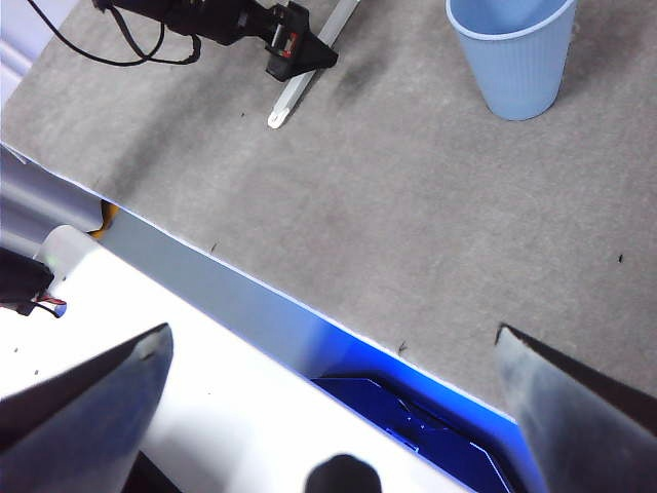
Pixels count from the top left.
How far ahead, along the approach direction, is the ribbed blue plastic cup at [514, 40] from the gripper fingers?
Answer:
0.194 m.
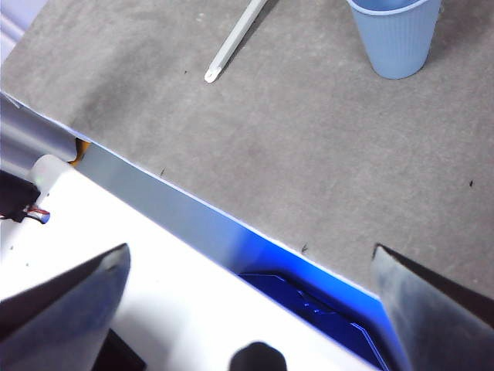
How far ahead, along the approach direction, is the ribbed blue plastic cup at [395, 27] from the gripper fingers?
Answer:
0.205 m.
